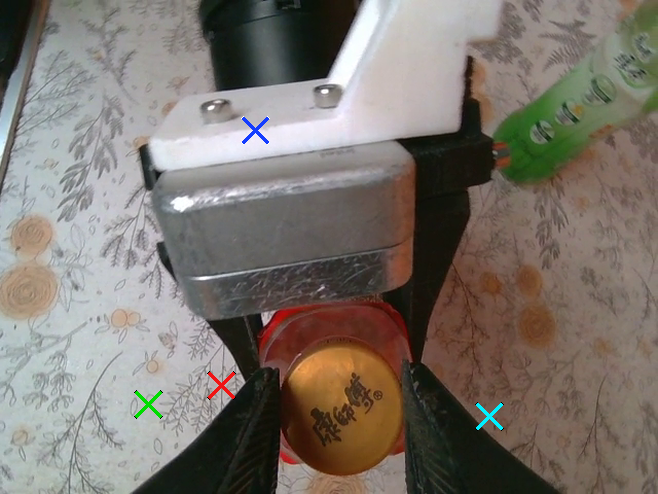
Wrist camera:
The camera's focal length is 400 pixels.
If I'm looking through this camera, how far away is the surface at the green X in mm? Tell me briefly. Roughly 278 mm.
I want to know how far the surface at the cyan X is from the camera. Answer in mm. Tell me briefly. 325 mm from the camera.
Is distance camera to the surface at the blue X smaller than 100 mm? yep
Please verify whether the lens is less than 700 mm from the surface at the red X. yep
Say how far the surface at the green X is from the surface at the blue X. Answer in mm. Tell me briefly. It comes to 275 mm.
